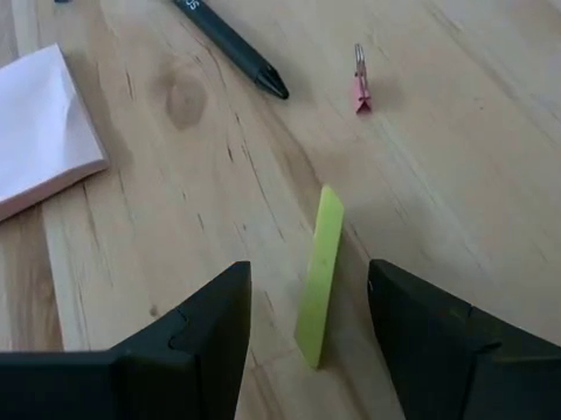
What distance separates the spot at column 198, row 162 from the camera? 14.3 cm.
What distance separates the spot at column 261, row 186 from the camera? 13.6 cm.
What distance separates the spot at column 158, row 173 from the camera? 14.3 cm.
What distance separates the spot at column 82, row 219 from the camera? 13.9 cm.
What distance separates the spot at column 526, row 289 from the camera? 11.0 cm.
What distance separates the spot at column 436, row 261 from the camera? 11.7 cm.
